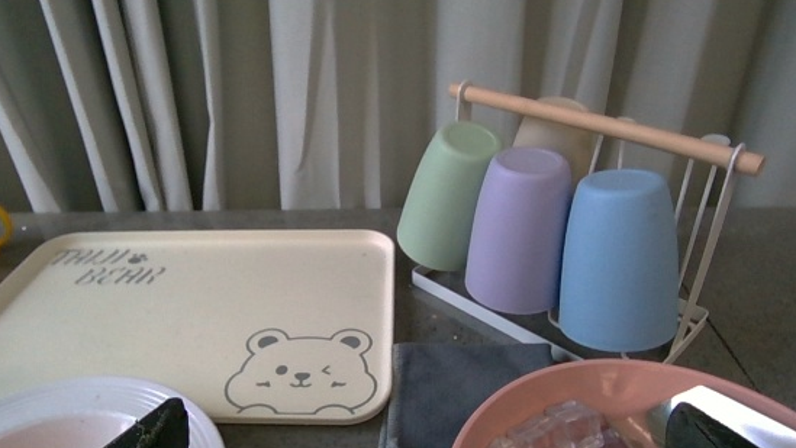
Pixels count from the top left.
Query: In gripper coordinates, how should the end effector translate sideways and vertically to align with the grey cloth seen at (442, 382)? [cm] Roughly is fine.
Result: 4 centimetres right, 20 centimetres down
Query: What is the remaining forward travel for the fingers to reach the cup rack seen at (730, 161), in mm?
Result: 273 millimetres
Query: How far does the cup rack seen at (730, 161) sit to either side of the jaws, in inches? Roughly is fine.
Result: 8 inches right
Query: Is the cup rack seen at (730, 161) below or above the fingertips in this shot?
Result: above
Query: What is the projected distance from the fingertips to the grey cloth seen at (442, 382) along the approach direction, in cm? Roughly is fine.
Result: 26 centimetres
